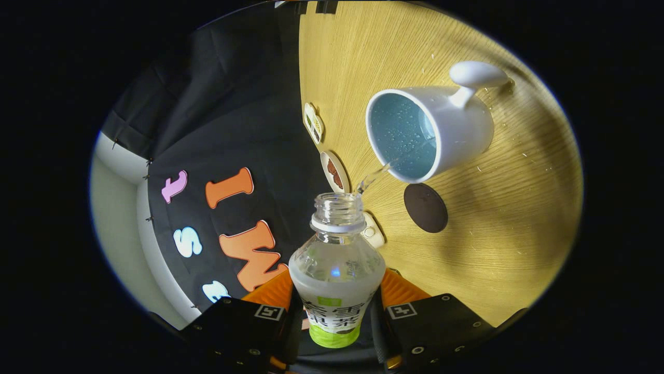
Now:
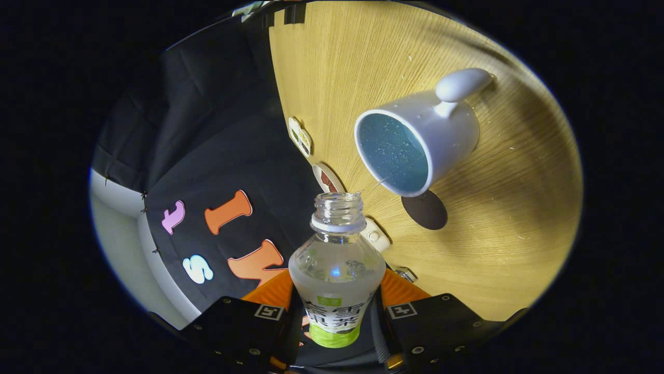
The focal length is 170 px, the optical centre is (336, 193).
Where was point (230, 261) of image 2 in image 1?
[222, 237]
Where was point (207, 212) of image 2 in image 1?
[209, 185]
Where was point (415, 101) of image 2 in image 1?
[431, 89]
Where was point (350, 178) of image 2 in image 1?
[356, 170]
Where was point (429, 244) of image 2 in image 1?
[423, 247]
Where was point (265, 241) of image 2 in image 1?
[261, 221]
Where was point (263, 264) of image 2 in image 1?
[254, 244]
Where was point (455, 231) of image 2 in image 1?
[453, 237]
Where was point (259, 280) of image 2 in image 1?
[247, 261]
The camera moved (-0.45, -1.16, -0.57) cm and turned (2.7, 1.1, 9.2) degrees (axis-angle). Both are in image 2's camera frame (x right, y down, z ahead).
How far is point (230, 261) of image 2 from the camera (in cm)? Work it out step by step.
Same point in image 1: (222, 237)
Lens distortion: too large to triangulate
Depth by eye ≈ 65.4 cm
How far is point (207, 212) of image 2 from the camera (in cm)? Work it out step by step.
Same point in image 1: (209, 185)
Lens distortion: too large to triangulate
Depth by eye ≈ 72.3 cm
